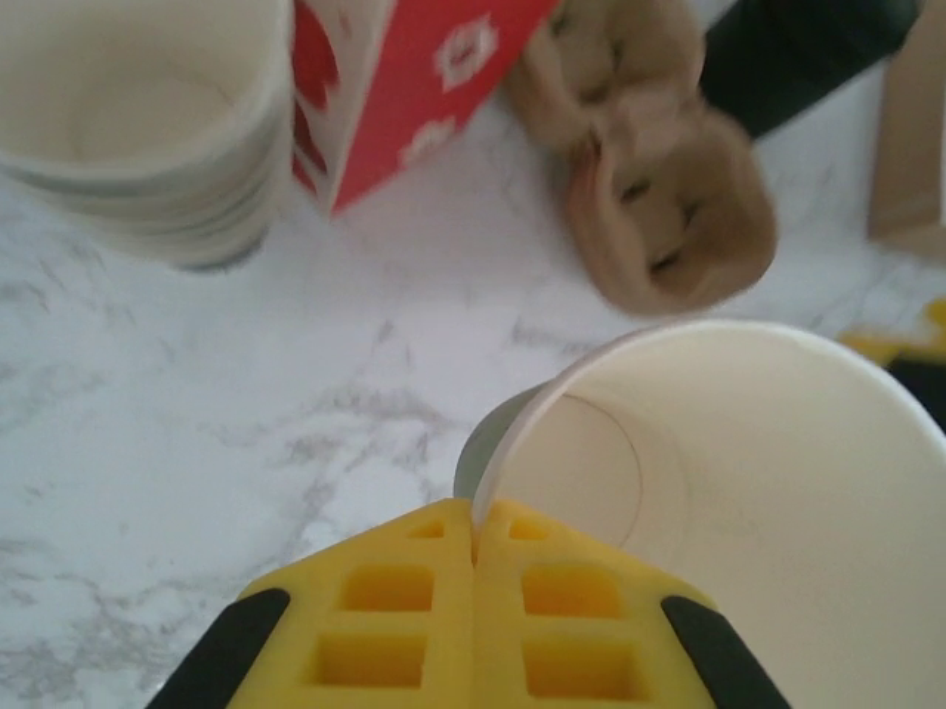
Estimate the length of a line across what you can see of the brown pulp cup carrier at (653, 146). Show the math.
Real size ≈ 9.3 cm
Edges: (573, 183), (724, 115)
Size in pixels = √((724 − 573)² + (183 − 115)²) = 166 px
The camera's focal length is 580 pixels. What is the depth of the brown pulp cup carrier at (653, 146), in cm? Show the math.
Depth = focal length × real size / size in pixels = 580 × 9.3 / 166 = 32.5 cm
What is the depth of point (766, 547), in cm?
13.1
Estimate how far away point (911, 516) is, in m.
0.10
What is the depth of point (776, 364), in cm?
10.1
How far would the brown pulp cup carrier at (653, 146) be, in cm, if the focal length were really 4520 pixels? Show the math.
Depth = focal length × real size / size in pixels = 4520 × 9.3 / 166 = 253.2 cm
